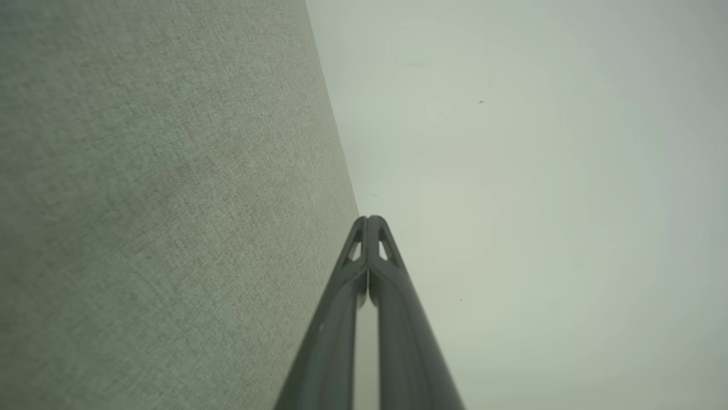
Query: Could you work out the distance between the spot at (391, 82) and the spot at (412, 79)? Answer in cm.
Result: 3.7cm
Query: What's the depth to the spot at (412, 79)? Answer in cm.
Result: 48.0cm
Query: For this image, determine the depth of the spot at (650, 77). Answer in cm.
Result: 40.8cm
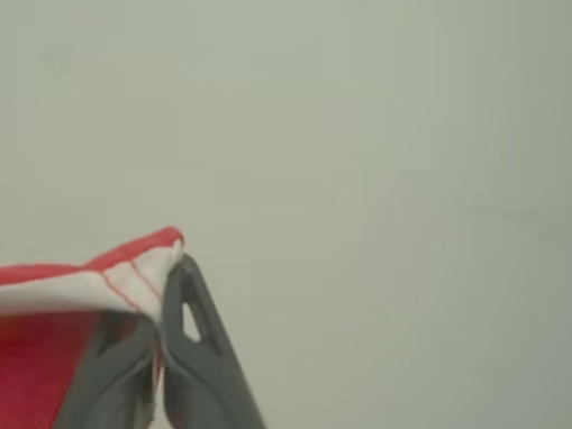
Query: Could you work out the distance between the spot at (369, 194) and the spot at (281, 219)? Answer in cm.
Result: 6.8cm
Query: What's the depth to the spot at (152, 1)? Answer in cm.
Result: 43.2cm
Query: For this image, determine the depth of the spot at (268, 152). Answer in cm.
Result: 44.0cm
